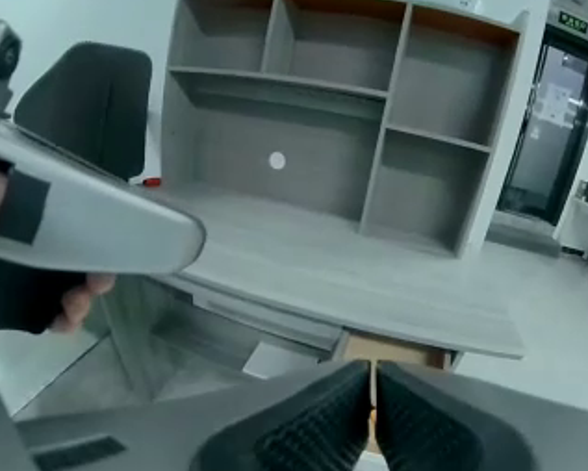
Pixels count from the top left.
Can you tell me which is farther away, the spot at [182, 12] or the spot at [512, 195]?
the spot at [512, 195]
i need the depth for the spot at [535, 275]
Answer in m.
~1.896 meters
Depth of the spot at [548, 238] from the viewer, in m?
~2.357 meters
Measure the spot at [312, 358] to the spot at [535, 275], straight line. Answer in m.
~2.355 meters
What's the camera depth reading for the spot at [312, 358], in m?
~0.844 meters
